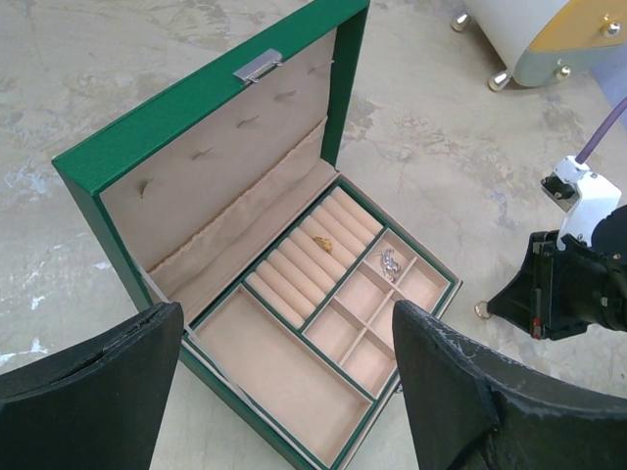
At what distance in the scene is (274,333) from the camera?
0.357 meters

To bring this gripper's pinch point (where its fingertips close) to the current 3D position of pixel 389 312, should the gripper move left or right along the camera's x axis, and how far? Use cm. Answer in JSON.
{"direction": "right", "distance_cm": 8.1}

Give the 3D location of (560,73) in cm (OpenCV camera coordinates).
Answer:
(37.2, -24.2, 63.4)

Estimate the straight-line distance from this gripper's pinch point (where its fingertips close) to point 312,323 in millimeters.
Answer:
222

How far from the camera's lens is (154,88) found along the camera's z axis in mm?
470

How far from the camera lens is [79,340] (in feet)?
1.142

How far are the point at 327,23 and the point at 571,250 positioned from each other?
0.285 meters

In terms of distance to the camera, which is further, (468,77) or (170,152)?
(468,77)

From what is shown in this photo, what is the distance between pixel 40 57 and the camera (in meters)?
0.442

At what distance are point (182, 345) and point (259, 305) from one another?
0.069 metres

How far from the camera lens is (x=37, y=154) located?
40.0 cm

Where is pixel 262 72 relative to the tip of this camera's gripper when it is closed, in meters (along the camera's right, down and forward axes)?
(-0.018, -0.114, 0.081)

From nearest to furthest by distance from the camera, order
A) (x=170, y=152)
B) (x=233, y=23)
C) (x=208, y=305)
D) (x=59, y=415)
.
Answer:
(x=59, y=415) < (x=170, y=152) < (x=208, y=305) < (x=233, y=23)

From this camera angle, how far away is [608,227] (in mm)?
299

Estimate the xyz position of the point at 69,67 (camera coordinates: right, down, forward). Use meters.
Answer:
(-0.264, -0.181, 0.448)

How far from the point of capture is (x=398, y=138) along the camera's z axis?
0.554 meters

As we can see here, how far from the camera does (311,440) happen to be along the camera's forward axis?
0.332 m

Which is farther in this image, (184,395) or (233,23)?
(233,23)

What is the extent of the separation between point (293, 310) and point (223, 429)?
0.386 feet

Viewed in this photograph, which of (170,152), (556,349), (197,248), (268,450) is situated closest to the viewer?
(170,152)

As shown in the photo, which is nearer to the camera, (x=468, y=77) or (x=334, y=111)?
(x=334, y=111)

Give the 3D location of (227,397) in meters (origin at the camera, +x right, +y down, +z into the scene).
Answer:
(-0.070, 0.132, 0.339)

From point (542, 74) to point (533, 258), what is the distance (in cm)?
37.1

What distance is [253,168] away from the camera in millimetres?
320

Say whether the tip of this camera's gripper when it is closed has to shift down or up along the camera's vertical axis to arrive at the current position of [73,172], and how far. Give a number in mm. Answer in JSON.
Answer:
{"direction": "up", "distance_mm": 54}

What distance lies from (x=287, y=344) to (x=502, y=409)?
300mm

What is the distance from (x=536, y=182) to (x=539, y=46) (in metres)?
0.181
